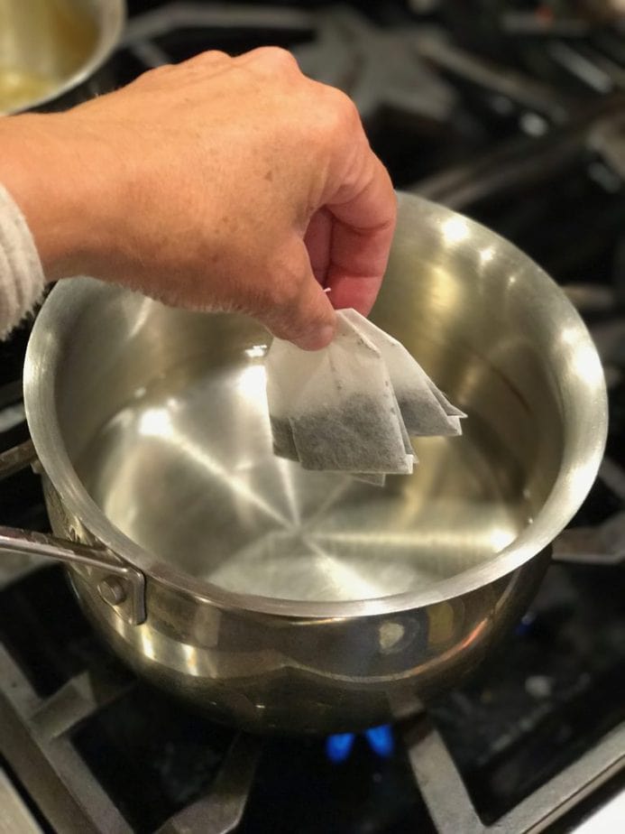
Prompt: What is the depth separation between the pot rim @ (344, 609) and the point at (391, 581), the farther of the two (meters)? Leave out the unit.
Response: 0.134

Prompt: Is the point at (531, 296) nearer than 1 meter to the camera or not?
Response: yep

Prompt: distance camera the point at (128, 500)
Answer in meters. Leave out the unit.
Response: 0.647

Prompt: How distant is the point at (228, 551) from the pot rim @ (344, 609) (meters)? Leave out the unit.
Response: 0.147

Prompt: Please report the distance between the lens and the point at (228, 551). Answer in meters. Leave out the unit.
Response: 0.635

